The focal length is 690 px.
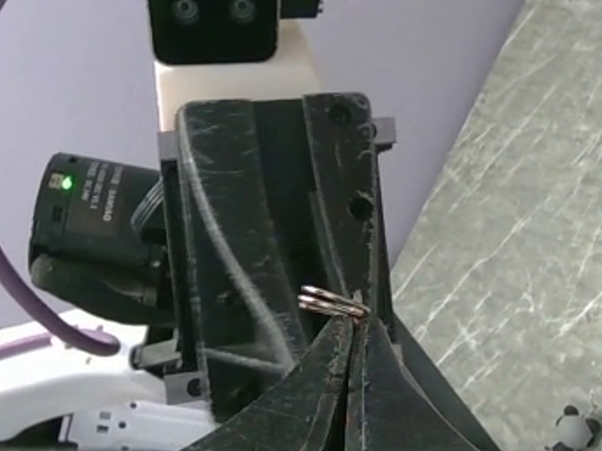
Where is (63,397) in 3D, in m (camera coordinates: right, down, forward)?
(-0.141, 0.104, 0.429)

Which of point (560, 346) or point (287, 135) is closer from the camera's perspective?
point (287, 135)

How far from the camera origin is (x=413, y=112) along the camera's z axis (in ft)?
2.737

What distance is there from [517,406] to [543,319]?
0.081 meters

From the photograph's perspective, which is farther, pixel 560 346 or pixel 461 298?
pixel 461 298

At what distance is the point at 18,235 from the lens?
2.534 ft

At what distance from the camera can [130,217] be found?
0.290 metres

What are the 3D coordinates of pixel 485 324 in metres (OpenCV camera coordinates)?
(0.183, 0.098, 0.665)

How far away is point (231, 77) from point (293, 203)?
57mm

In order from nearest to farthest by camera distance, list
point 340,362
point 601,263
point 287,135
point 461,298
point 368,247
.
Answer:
point 340,362, point 368,247, point 287,135, point 601,263, point 461,298

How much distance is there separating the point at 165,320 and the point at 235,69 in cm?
13.1

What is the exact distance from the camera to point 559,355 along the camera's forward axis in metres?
0.561

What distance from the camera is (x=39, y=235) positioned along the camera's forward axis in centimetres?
28.1

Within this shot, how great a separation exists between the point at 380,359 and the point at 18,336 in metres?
0.384

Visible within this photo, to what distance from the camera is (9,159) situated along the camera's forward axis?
2.447 ft

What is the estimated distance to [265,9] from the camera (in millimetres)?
229

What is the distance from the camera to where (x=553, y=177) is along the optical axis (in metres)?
0.639

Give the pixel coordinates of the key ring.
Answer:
[329, 299]
